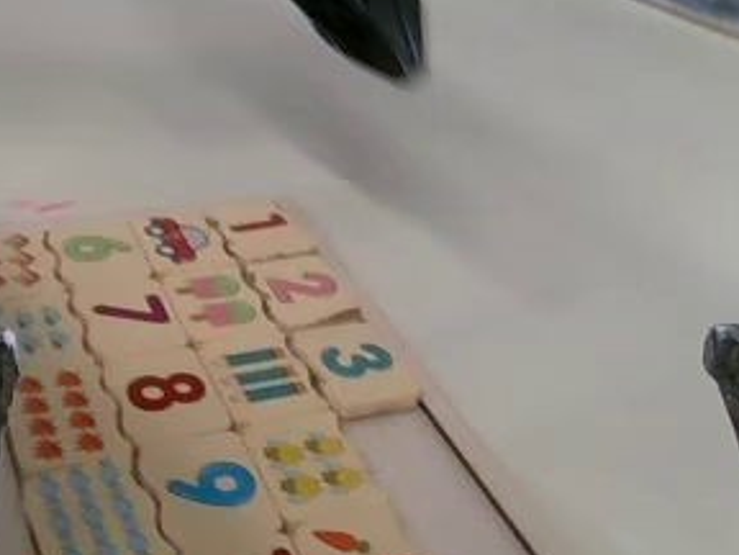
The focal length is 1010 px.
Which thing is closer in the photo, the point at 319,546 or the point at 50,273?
the point at 319,546

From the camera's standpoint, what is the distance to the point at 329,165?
0.405 metres

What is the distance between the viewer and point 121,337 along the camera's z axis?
28.2 cm

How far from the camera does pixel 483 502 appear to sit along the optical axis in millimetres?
257

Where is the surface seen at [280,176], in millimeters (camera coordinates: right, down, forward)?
(-35, -39, 389)

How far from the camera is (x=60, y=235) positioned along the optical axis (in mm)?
322

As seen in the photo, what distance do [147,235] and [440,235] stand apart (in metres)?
0.107

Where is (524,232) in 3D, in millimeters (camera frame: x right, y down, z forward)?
(57, -16, 384)

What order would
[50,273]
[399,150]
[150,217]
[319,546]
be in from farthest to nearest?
[399,150], [150,217], [50,273], [319,546]

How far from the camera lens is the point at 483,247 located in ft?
1.211

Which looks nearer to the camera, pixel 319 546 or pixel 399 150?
pixel 319 546

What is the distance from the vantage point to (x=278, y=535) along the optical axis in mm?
230

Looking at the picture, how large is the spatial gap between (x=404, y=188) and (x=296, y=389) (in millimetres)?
142

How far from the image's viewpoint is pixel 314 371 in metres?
0.284

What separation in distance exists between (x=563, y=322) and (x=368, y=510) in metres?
0.120

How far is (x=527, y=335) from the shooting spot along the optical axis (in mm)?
326

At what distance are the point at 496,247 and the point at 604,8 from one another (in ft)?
1.155

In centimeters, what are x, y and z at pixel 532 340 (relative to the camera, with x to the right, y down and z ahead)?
(5.1, 2.0, 32.4)

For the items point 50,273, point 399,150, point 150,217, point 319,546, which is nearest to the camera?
point 319,546

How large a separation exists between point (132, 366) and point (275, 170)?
14.1 cm

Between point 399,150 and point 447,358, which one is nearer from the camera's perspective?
point 447,358

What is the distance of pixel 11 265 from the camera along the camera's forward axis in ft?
0.995
